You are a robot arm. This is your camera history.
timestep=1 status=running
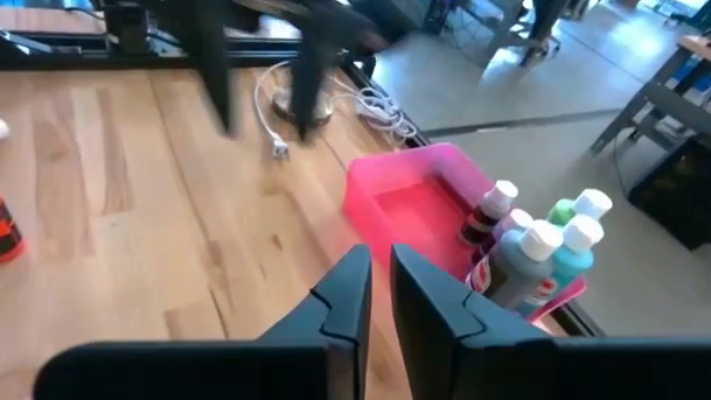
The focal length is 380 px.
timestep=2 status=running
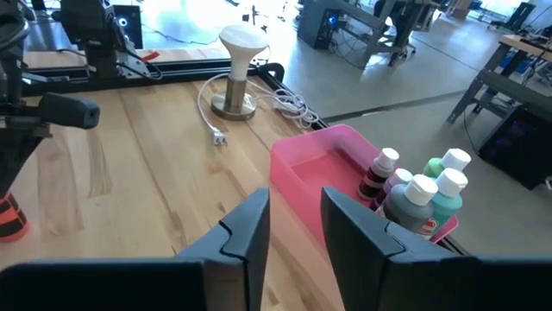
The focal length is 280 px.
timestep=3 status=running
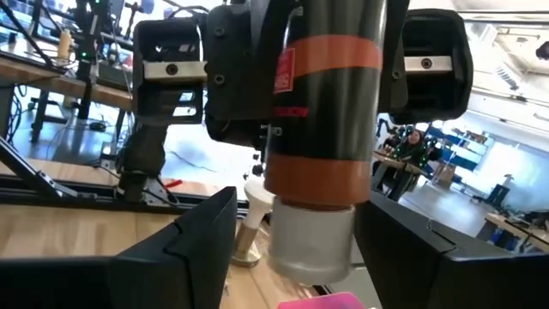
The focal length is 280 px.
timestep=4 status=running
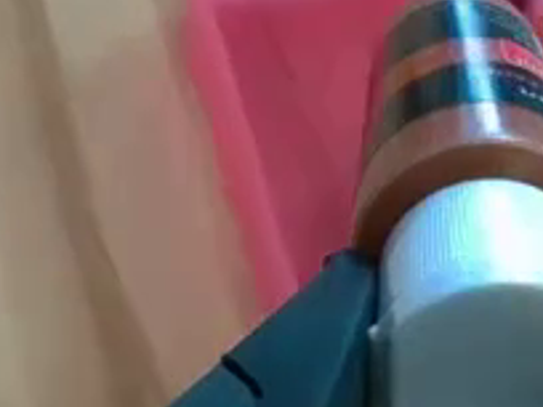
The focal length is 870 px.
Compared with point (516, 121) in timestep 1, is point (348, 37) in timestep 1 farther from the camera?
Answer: no
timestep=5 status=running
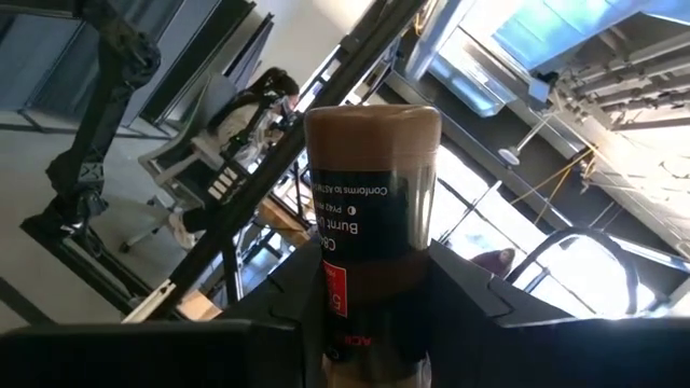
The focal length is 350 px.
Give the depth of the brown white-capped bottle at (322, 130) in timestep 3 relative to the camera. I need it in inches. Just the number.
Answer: 2.9
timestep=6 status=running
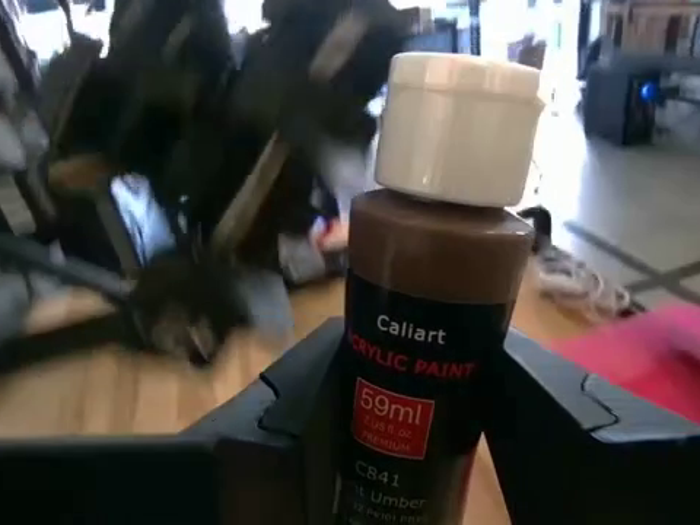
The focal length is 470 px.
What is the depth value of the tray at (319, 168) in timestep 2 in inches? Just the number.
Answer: 21.0
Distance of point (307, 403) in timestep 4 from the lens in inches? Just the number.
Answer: 2.7
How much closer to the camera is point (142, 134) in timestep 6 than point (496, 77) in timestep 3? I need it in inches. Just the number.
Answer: 173.9
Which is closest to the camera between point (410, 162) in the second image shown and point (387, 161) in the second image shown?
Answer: point (387, 161) in the second image shown
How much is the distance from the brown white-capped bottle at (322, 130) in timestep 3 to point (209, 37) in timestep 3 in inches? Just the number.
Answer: 3.7
